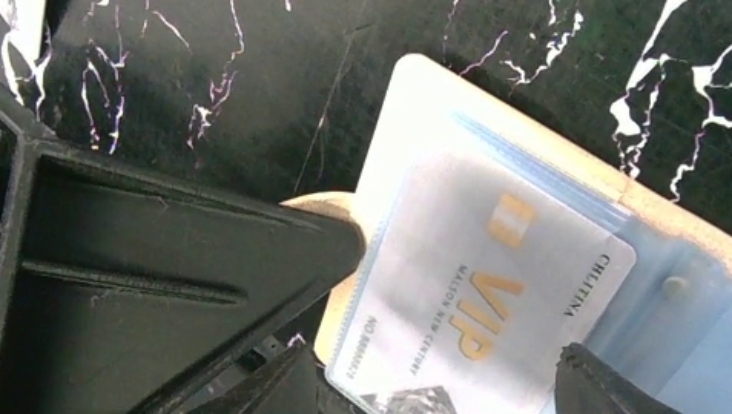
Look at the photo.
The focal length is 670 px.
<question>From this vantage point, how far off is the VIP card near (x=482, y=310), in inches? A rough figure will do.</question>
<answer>around 6 inches</answer>
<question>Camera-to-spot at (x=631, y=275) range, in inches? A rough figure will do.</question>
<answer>around 5 inches</answer>
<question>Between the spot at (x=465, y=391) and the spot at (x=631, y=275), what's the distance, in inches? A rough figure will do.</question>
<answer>around 2 inches</answer>
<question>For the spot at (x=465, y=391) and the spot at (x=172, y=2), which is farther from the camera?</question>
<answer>the spot at (x=172, y=2)</answer>
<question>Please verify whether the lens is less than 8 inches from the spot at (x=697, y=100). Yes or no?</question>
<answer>yes</answer>
